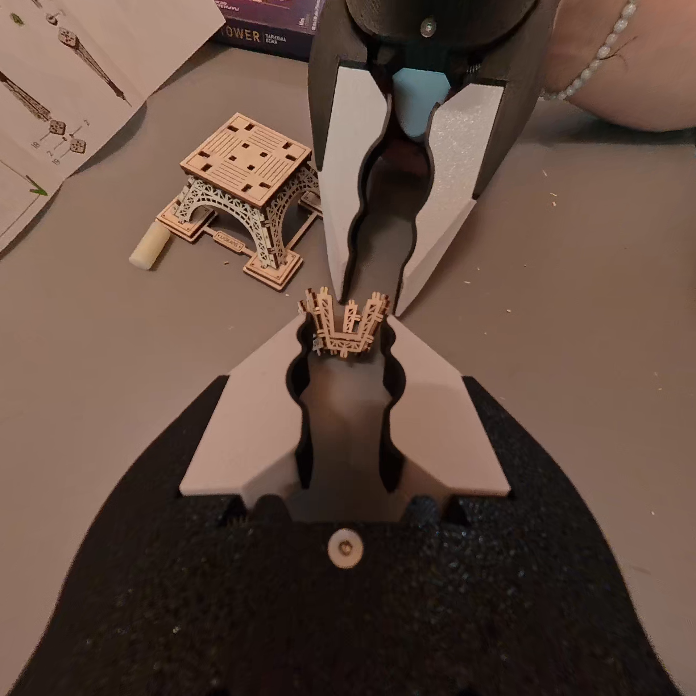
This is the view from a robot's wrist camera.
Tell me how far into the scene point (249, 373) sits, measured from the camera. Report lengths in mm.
96 mm
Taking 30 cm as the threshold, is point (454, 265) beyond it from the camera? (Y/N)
N
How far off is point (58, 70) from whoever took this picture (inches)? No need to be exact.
6 in
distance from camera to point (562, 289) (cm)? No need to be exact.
19 cm
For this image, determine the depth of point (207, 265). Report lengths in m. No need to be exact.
0.17 m
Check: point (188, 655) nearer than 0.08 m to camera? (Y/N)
Y
